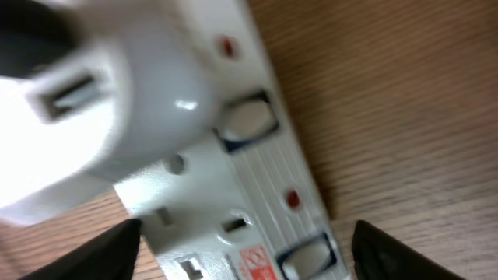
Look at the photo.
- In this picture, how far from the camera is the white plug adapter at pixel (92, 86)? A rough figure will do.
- 2 inches
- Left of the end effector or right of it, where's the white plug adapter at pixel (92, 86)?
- Left
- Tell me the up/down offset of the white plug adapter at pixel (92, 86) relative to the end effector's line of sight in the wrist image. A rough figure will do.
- Up 2 inches
